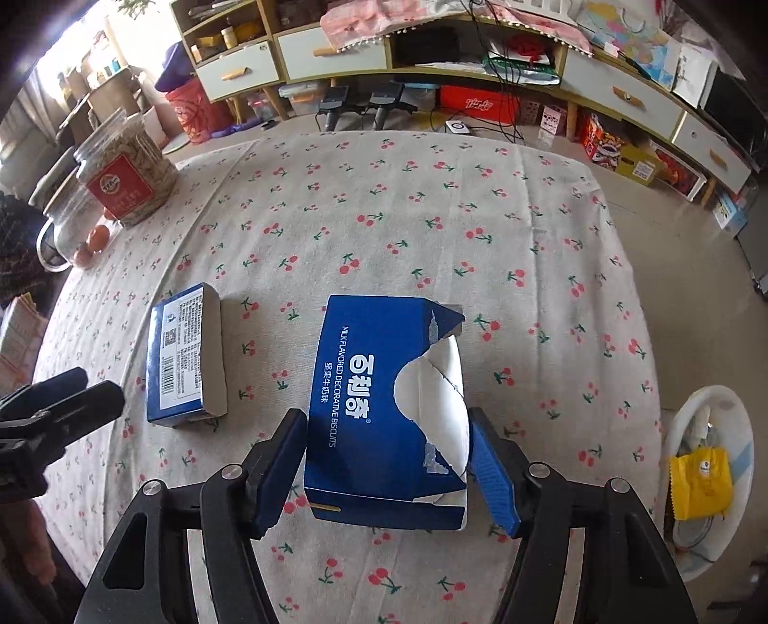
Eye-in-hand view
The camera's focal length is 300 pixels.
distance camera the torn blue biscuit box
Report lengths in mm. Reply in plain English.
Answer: I'd say 108 mm.
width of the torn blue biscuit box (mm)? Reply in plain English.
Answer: Somewhere near 60 mm.
